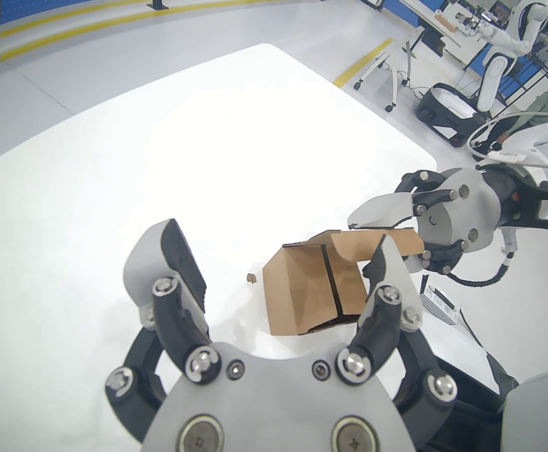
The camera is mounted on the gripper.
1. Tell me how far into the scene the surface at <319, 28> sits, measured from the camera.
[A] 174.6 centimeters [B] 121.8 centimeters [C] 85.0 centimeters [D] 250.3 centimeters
[D]
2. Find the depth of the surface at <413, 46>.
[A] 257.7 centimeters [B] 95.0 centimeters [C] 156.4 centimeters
[A]
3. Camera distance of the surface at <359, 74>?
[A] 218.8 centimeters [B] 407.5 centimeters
[A]
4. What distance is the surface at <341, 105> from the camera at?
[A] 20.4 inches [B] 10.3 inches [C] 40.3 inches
[A]
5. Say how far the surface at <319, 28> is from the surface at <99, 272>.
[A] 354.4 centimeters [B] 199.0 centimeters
[A]
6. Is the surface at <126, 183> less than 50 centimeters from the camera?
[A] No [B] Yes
[B]
